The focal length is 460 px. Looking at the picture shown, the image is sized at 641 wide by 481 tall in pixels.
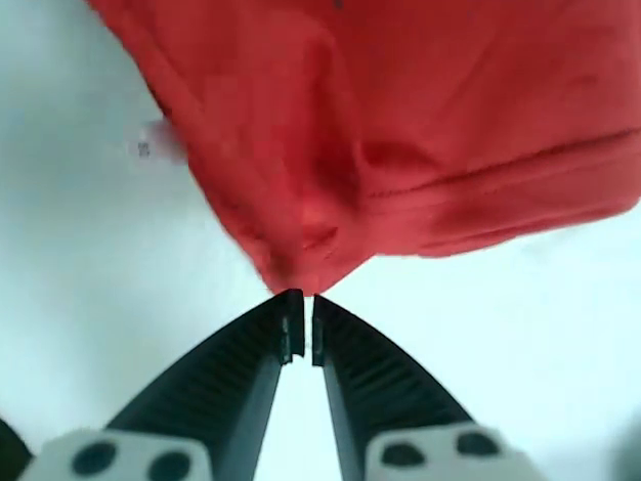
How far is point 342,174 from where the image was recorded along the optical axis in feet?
0.483

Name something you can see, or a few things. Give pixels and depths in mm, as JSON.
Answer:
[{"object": "red shirt", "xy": [401, 128], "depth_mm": 140}]

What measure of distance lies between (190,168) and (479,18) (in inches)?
3.78

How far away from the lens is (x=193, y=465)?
70 mm

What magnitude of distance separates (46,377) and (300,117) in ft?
0.508

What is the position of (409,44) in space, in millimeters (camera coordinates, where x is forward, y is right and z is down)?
(128, 25, -54)

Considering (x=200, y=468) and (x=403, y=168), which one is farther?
(x=403, y=168)

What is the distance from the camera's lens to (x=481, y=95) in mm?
136

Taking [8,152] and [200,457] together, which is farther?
[8,152]

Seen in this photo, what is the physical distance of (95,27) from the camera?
14.2cm

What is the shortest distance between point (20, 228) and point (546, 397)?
0.220 meters

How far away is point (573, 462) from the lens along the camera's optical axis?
8.36 inches

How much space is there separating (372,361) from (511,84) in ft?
0.299

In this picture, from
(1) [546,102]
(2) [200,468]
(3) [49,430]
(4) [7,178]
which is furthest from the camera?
(3) [49,430]

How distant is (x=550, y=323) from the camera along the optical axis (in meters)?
0.183

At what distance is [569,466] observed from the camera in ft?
0.701

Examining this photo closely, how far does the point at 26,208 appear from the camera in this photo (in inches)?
6.55

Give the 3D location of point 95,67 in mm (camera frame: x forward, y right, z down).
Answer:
(147, -71, -55)
